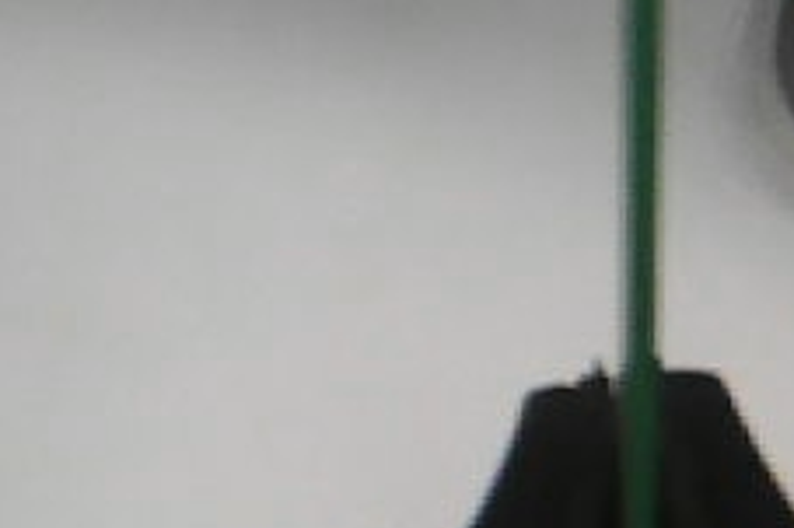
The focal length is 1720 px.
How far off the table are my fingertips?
The tips are 10.6 centimeters up.
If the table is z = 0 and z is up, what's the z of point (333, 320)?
It's 0.0 centimeters up.
